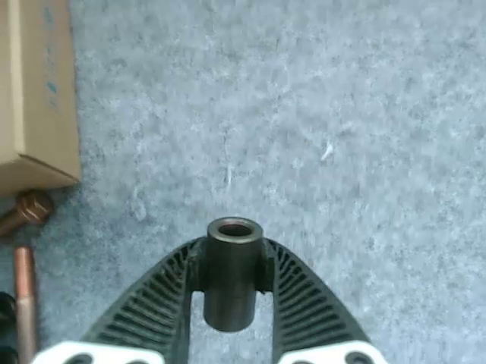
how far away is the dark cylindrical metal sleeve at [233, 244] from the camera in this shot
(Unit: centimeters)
Estimated at 10.8 cm.
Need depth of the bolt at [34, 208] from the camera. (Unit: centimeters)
Roughly 18.7 cm.
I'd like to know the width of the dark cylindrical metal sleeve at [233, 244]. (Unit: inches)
0.6 in, roughly.
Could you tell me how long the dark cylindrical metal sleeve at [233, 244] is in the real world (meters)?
I make the dark cylindrical metal sleeve at [233, 244] about 0.039 m.
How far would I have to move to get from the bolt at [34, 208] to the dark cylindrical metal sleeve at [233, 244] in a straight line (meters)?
It's about 0.137 m.
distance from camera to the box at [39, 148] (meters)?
The depth is 0.165 m.
